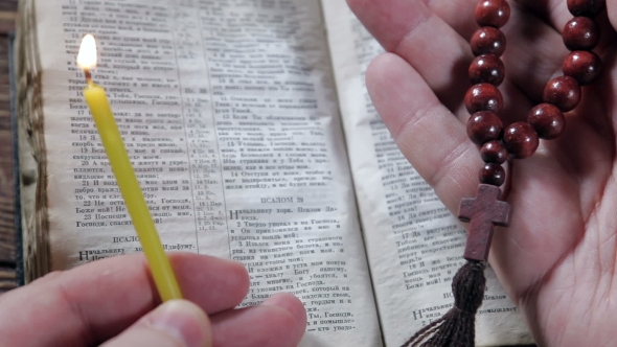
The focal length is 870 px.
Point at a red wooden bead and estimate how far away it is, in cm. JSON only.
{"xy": [547, 120], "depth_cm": 31.0}
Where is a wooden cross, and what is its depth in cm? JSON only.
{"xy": [483, 220], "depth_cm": 29.7}
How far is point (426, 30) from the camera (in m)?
0.35
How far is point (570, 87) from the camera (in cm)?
31.3
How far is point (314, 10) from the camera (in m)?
0.40
